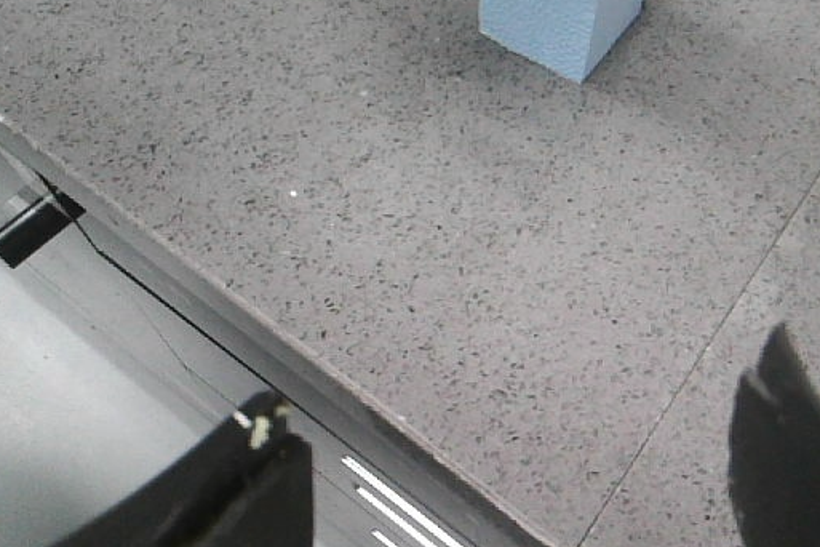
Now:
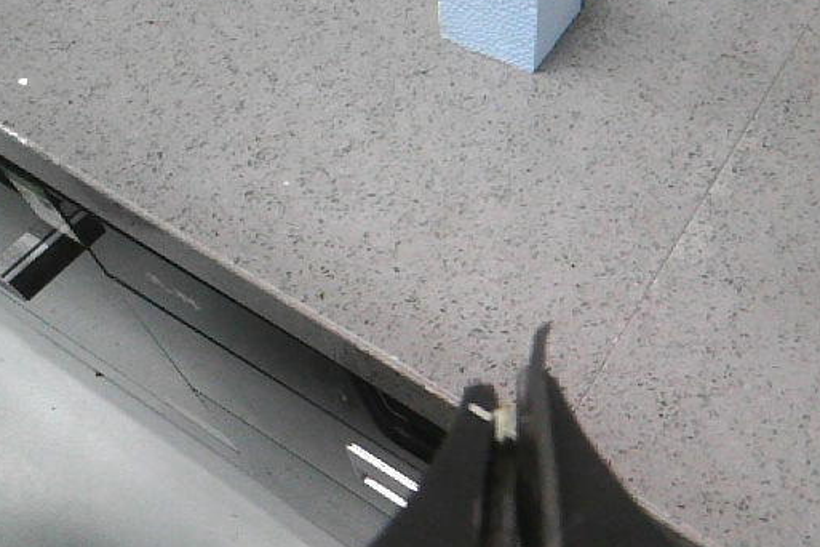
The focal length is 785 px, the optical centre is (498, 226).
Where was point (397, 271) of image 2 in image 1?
[411, 311]
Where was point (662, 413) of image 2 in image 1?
[709, 514]
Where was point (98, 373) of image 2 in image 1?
[93, 326]
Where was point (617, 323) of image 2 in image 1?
[662, 398]
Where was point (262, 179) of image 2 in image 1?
[266, 187]
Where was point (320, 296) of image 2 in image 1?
[321, 335]
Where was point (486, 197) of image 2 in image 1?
[520, 229]
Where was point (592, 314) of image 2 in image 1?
[633, 383]
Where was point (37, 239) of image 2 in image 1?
[25, 203]
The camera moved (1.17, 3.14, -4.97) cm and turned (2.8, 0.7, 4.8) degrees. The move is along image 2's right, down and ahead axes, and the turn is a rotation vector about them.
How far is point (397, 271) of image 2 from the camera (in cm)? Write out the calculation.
Same point in image 1: (411, 311)
Lens distortion: small
Corrected for the turn = (411, 311) rotated by (-2.8, -0.7, -4.8) degrees = (410, 358)
Shift in y = 358 - 271 = 87 px
Pixels from centre = 358 - 226 = 132 px
Depth = (focal length * move down - pixels from centre * move ahead) / shift = (785 * 3.14 - 132 * (-4.97)) / 87 = (2464.9 - (-656.04)) / 87 = 3120.94 / 87 = 35.9 cm
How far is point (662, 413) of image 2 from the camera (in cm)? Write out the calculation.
Same point in image 1: (709, 514)
Lens distortion: small
Corrected for the turn = (709, 514) rotated by (-2.8, -0.7, -4.8) degrees = (728, 538)
Shift in y = 538 - 413 = 125 px
Pixels from centre = 538 - 226 = 312 px
Depth = (focal length * move down - pixels from centre * move ahead) / shift = (785 * 3.14 - 312 * (-4.97)) / 125 = (2464.9 - (-1550.64)) / 125 = 4015.54 / 125 = 32.1 cm
